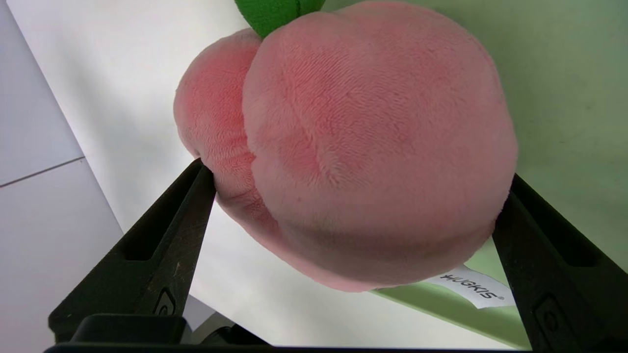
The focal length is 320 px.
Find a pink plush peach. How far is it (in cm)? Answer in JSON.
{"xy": [345, 124], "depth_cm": 6.8}
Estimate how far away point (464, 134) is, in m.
0.071
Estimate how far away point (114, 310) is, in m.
0.061
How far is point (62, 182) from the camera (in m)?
0.448
